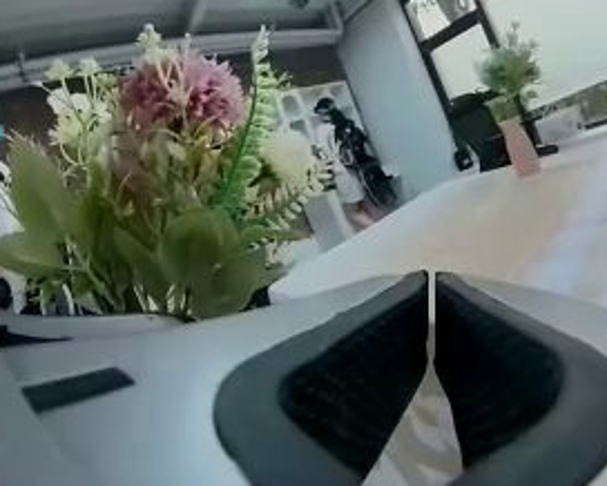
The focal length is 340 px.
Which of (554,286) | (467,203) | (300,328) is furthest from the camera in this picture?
(467,203)

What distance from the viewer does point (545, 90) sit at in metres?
2.269

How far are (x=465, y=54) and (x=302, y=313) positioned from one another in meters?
3.594

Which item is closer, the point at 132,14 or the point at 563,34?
the point at 563,34

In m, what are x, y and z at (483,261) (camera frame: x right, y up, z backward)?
(0.212, -0.035, -0.386)

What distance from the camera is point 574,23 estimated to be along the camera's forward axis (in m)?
1.737

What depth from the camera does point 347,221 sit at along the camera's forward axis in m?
3.304

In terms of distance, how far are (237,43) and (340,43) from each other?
1390mm

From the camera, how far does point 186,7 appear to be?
280.3 cm

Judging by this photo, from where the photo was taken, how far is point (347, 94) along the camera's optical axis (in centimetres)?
385.2

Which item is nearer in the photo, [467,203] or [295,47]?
[467,203]

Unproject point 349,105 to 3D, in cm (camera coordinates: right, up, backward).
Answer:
(48.6, 161.8, -385.8)

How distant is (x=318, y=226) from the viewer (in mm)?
3673

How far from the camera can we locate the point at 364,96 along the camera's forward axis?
12.575 ft

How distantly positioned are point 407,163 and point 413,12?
1804 mm

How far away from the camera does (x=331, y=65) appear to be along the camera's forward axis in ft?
12.339

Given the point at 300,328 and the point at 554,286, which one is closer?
the point at 300,328

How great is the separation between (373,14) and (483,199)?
11.621 feet

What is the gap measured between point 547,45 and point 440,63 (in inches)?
48.61

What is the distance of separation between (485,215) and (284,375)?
0.530 metres

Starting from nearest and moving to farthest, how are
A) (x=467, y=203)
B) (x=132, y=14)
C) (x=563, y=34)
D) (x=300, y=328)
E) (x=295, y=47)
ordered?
(x=300, y=328) < (x=467, y=203) < (x=563, y=34) < (x=132, y=14) < (x=295, y=47)

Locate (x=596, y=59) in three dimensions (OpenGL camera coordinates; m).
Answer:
(2.354, 1.376, -1.746)

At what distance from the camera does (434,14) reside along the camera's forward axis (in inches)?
110.20
